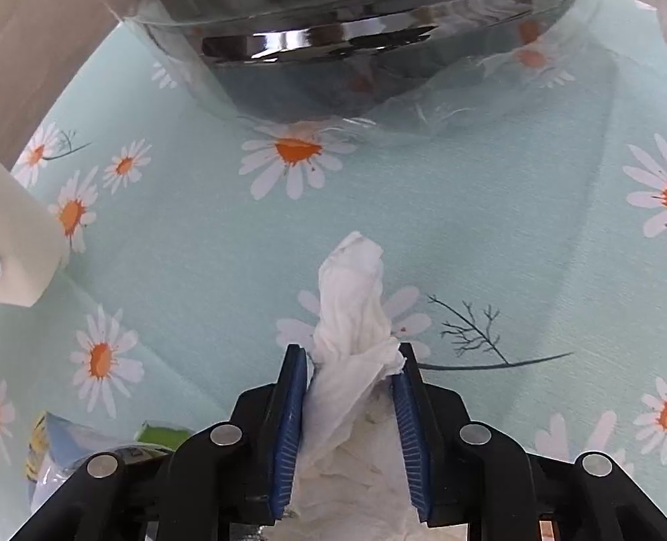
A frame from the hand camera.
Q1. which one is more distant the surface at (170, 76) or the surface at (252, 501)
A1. surface at (170, 76)

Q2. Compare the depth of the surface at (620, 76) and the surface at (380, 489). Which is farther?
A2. surface at (620, 76)

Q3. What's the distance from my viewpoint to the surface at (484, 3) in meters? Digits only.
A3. 0.097

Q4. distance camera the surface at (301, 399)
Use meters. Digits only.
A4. 0.107

